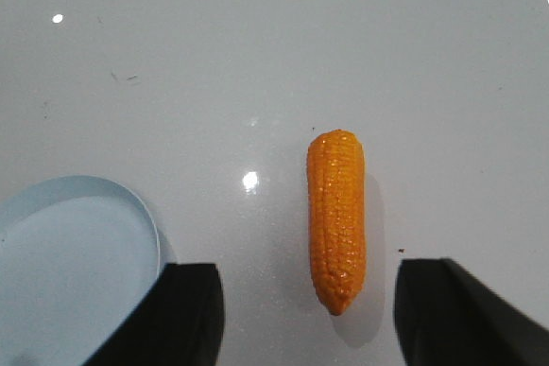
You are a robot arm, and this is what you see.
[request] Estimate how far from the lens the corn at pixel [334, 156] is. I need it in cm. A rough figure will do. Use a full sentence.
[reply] The distance between the lens and the corn at pixel [334, 156] is 34 cm.
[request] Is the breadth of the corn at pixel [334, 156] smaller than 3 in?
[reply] Yes
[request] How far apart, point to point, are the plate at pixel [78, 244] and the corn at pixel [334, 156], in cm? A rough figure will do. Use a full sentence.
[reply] The distance separating the plate at pixel [78, 244] and the corn at pixel [334, 156] is roughly 22 cm.
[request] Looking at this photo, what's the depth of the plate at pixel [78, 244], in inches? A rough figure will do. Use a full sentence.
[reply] Relative to the camera, the plate at pixel [78, 244] sits at a depth of 15 in.
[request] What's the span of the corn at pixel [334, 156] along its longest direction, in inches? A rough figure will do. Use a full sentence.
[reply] End to end, the corn at pixel [334, 156] spans about 5 in.
